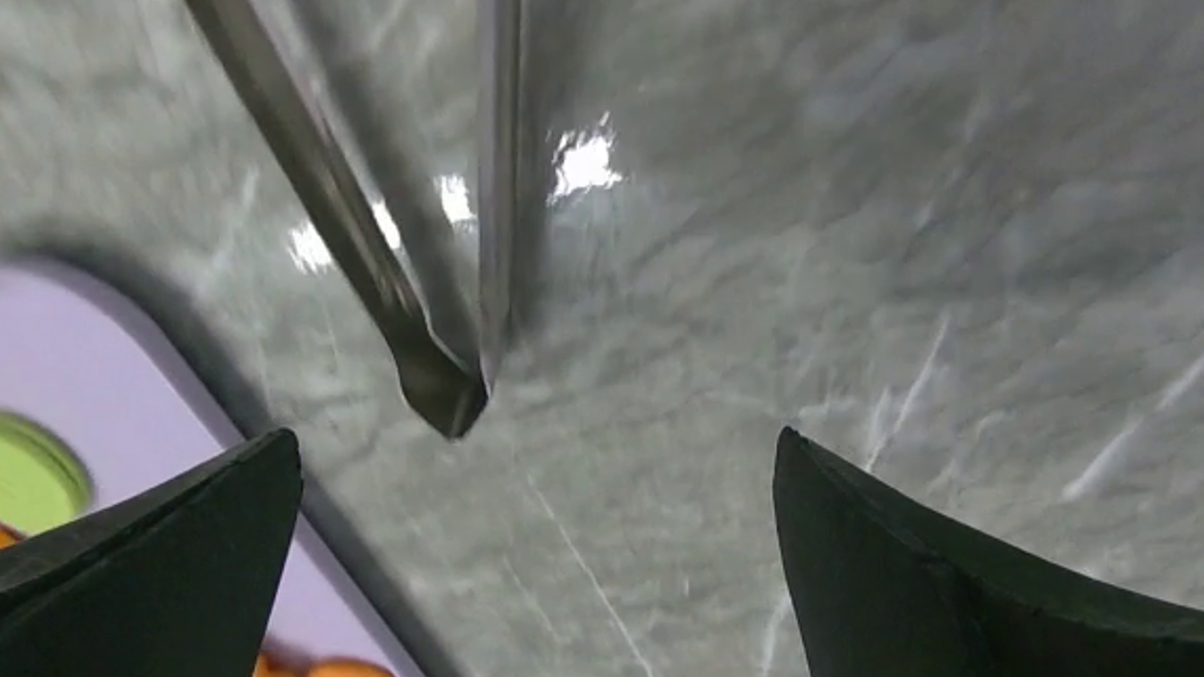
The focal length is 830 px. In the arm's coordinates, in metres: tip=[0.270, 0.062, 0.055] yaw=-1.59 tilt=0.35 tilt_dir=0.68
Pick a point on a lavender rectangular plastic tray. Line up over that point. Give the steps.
Lavender rectangular plastic tray: at (36, 341)
Going straight down, the gripper lands at: (587, 316)
Gap right in the picture ≈ -0.154 m
Gap up in the picture ≈ -0.026 m
Picture right, in the arm's axes = (cos(yaw), sin(yaw)) = (cos(-1.59), sin(-1.59)) = (-0.019, -1.000)
Picture up, in the arm's axes = (-sin(yaw), cos(yaw)) = (1.000, -0.019)
Move = gap right × picture right + gap up × picture up = -0.154 × (-0.019, -1.000) + (-0.026) × (1.000, -0.019) = (-0.023, 0.154) m
Target = tip + move = (0.270, 0.062) + (-0.023, 0.154) = (0.247, 0.216) m
Distance to move = √((-0.023)² + 0.154²) = 0.156 m
Already lined up (within 0.02 m)? 0.156 ≥ 0.02, so no
